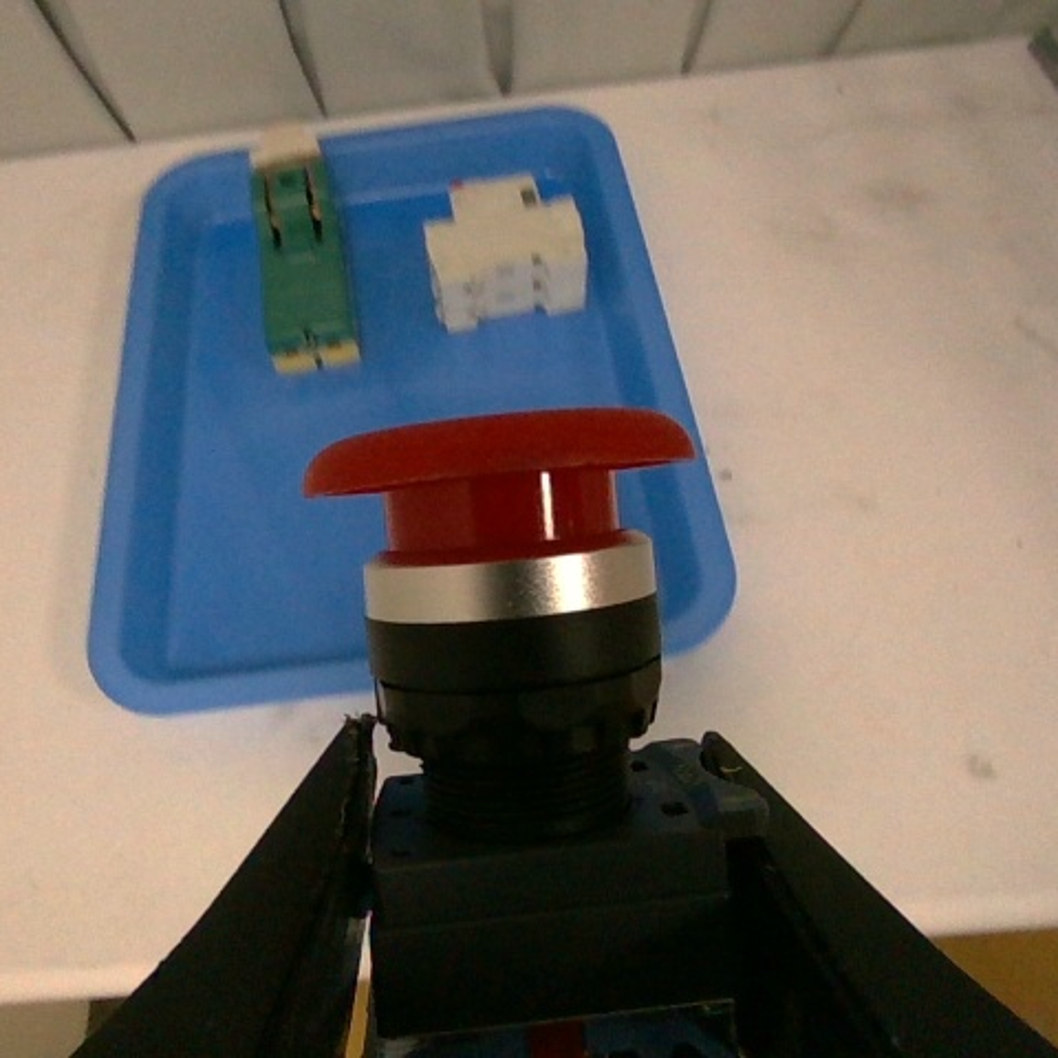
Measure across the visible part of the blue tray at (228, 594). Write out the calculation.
Real span ≈ 26.2 cm
Edges: (113, 445), (678, 366)
Span in the image = √((678 - 113)² + (445 - 366)²) = 570 px
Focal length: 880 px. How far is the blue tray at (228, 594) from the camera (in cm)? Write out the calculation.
Depth = focal length × real span / span in the image = 880 × 26.2 / 570 = 40.4 cm
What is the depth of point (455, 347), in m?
0.453
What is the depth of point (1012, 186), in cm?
47.6
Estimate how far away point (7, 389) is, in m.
0.479
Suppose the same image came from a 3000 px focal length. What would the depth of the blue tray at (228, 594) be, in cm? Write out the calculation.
Depth = focal length × real span / span in the image = 3000 × 26.2 / 570 = 137.9 cm
